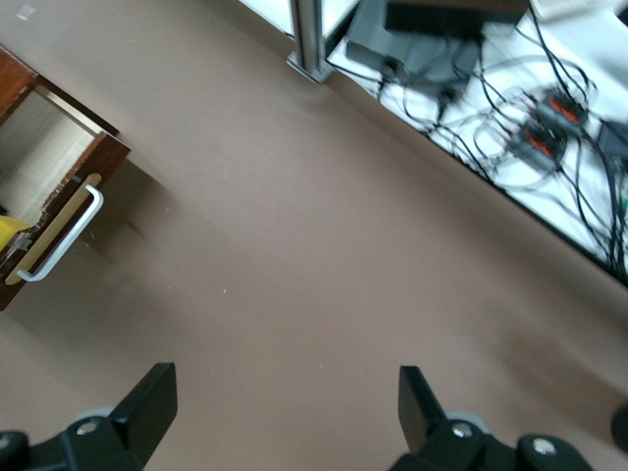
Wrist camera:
Query: please estimate depth for the point at (455, 159)
I need it in centimetres.
Result: 70.3 cm, roughly.
Query: If I'm looking through this camera, how far away is the point at (73, 329), in centimetres?
Result: Depth: 69.6 cm.
Query: Which is farther from the spot the photo was taken from, the drawer handle at (72, 238) or the point at (74, 73)?
Result: The point at (74, 73) sits farther back.
Query: What depth would a depth sensor at the camera report for the table at (234, 235), in centimetres?
Result: Roughly 70.5 cm from the viewpoint.
Query: I'd like the distance from the camera to the point at (123, 430). I need it in centimetres.
Result: 11.2 cm or so.
